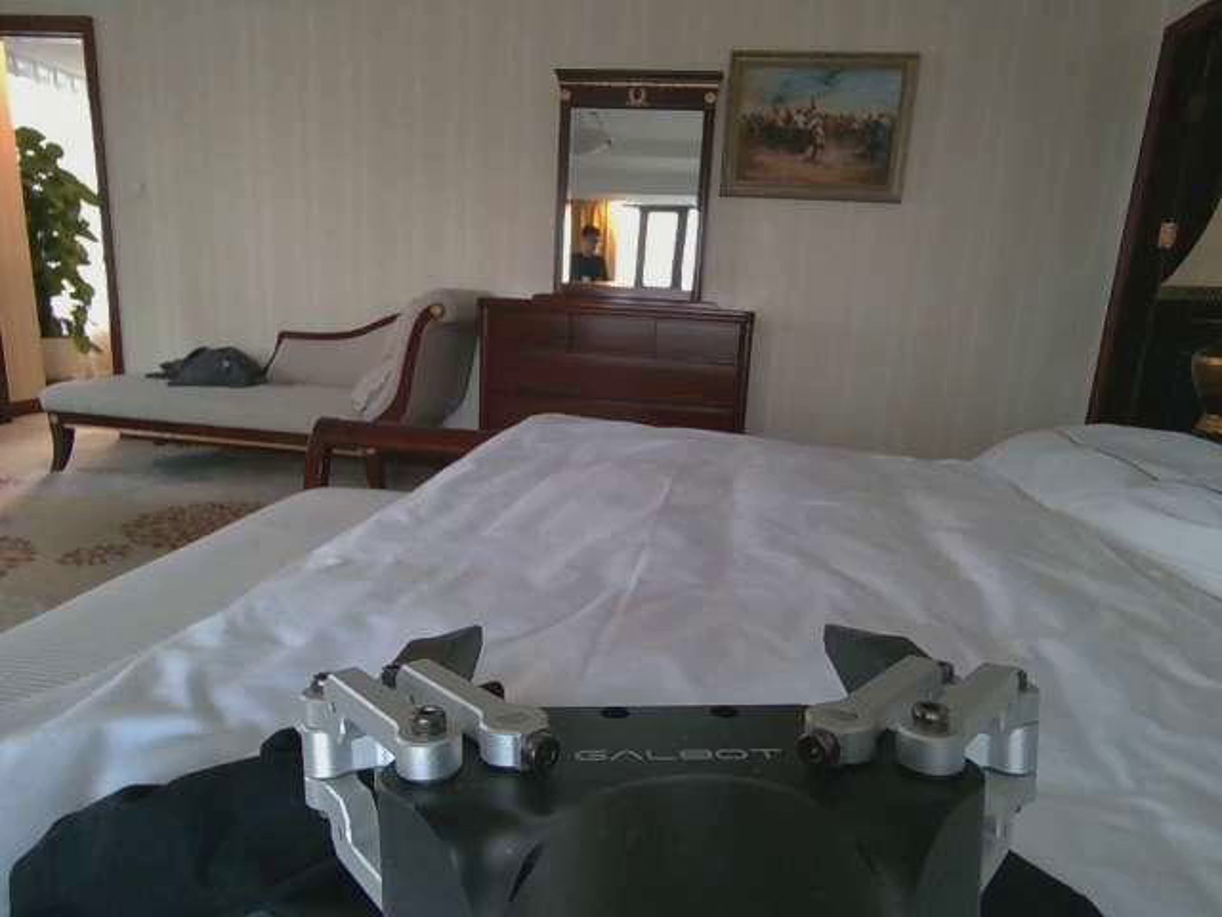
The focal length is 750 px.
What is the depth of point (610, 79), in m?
3.25
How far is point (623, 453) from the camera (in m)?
1.40
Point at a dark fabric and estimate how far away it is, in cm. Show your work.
Pixel: (222, 367)
Edge pixels: (161, 367), (260, 367)
Size in pixels = 260 - 161 = 99 px
Real size ~ 47.7 cm
Depth = focal length * real size / size in pixels = 750 * 47.7 / 99 = 361.4 cm
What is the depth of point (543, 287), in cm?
355.2
